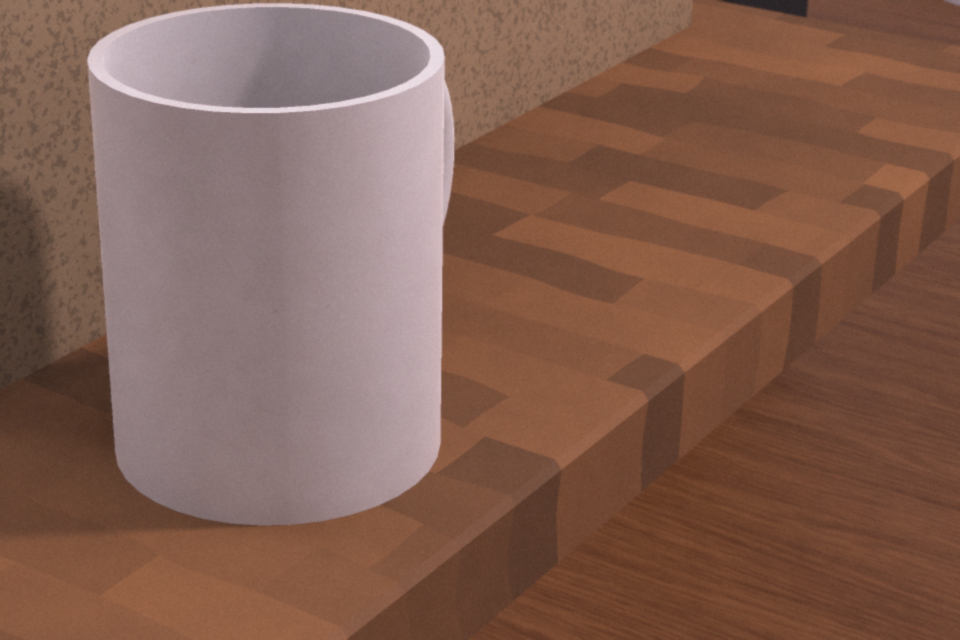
How far away does the mug seen at (272,256) sit from the point where this was shot? Give it in mm.
~404 mm.
Length of the straight line joining point (817,584) and the mug seen at (272,256)? Give it in mm.
~1701 mm.
Could you work out the distance between point (599,405) and point (184,318)? Give it in mm.
~119 mm.
For this image, determine the depth of point (49,203). Give it in mm.
~486 mm.
what is the distance from camera to point (817,584) minus the distance to point (184,318)
Give it in mm.
~1620 mm.
how far away is point (711,490) from the camera in this shot
Give it in mm.
~2204 mm.
Depth-wise, point (903,33) or point (256,603): which comes first?
Point (256,603).
